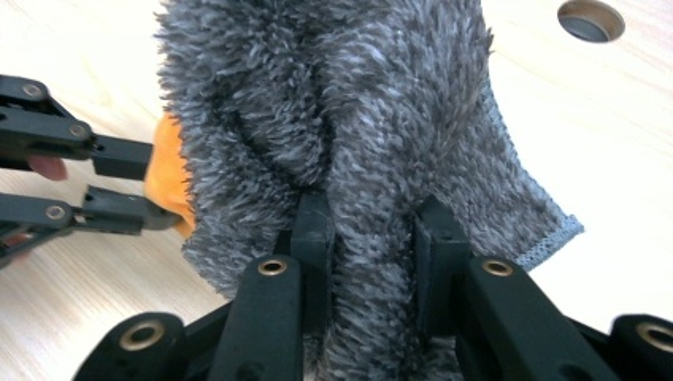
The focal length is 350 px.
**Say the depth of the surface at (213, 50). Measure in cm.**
7.1cm.

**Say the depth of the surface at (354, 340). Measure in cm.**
7.9cm.

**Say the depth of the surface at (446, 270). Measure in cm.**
7.4cm.

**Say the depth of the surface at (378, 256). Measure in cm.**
8.0cm.

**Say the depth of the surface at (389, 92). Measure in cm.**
7.5cm.

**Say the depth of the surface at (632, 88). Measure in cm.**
24.7cm.

